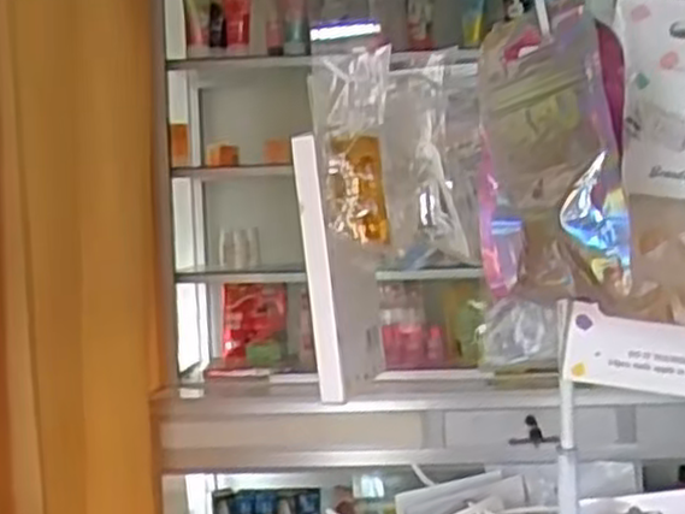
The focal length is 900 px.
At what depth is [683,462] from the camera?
176.4cm

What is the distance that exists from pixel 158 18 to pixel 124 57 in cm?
33.3

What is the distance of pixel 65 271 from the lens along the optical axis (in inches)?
55.77

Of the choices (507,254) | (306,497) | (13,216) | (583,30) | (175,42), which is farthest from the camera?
(175,42)

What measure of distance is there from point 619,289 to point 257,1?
5.875 ft

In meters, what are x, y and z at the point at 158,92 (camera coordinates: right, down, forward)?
(-0.376, -0.338, 1.858)

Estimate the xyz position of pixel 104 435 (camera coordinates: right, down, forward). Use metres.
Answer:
(-0.395, 0.296, 1.526)

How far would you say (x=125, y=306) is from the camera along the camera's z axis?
1654 millimetres

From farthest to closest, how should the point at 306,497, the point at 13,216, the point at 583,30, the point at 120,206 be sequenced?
the point at 306,497 > the point at 120,206 > the point at 13,216 > the point at 583,30

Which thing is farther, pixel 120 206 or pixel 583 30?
pixel 120 206

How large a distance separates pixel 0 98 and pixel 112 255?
423mm

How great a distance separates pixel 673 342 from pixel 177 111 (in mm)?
1822

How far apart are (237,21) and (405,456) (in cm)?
98.8

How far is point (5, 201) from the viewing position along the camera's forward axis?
120.2 centimetres

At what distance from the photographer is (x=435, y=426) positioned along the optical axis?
5.795ft

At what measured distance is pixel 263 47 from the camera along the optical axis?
6.524 ft

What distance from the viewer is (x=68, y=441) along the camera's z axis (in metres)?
1.467

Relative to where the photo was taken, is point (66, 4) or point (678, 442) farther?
point (678, 442)

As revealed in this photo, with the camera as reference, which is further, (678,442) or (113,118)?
(678,442)

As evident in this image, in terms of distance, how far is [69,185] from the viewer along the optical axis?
1402mm

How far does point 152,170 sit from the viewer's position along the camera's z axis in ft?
6.083

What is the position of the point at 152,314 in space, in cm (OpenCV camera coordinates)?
(-39.2, 11.9, 188.6)

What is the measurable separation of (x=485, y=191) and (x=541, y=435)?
1.504 metres
